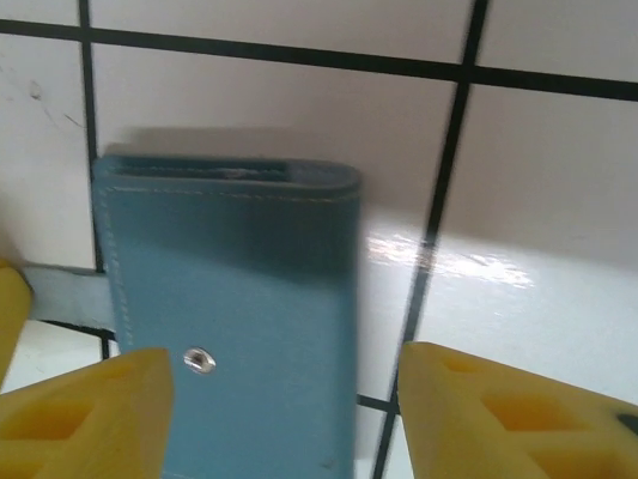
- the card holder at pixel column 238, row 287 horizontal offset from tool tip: 11mm to the left
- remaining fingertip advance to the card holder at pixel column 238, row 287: 30mm
